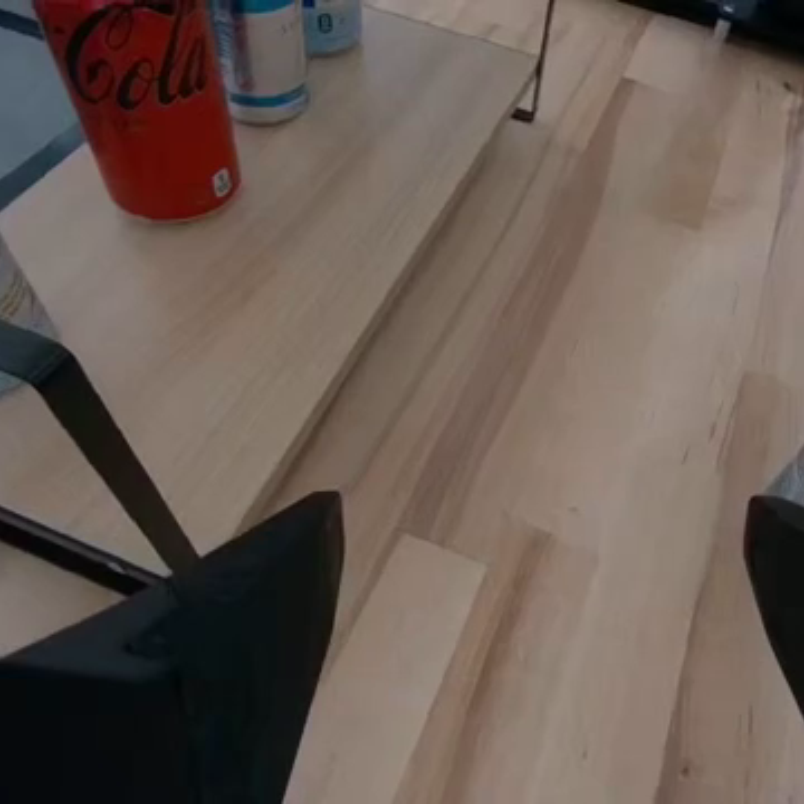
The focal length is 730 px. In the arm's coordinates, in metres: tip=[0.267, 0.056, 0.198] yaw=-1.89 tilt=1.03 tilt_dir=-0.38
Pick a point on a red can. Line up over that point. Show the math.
Red can: at (130, 45)
Where the gripper would land: below the picture
Error right in the picture ≈ -0.156 m
Error up in the picture ≈ 0.241 m
Picture right, in the arm's axes = (cos(yaw), sin(yaw)) = (cos(-1.89), sin(-1.89)) = (-0.314, -0.949)
Picture up, in the arm's axes = (-sin(yaw), cos(yaw)) = (0.949, -0.314)
Move = error right * picture right + error up * picture up = -0.156 * (-0.314, -0.949) + 0.241 * (0.949, -0.314) = (0.278, 0.072) m
Goal = tip + move = (0.267, 0.056) + (0.278, 0.072) = (0.545, 0.128) m
Distance to move = sqrt(0.278^2 + 0.072^2) = 0.287 m
Lined up before moving (within 0.02 m)? 0.287 >= 0.02, so no
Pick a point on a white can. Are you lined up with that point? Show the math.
White can: at (255, 101)
Where the gripper would land: below the picture
Error right in the picture ≈ -0.137 m
Error up in the picture ≈ 0.339 m
Picture right, in the arm's axes = (cos(yaw), sin(yaw)) = (cos(-1.89), sin(-1.89)) = (-0.314, -0.949)
Picture up, in the arm's axes = (-sin(yaw), cos(yaw)) = (0.949, -0.314)
Move = error right * picture right + error up * picture up = -0.137 * (-0.314, -0.949) + 0.339 * (0.949, -0.314) = (0.365, 0.024) m
Goal = tip + move = (0.267, 0.056) + (0.365, 0.024) = (0.632, 0.080) m
Distance to move = sqrt(0.365^2 + 0.024^2) = 0.366 m
Lined up (within 0.02 m)? 0.366 >= 0.02, so no
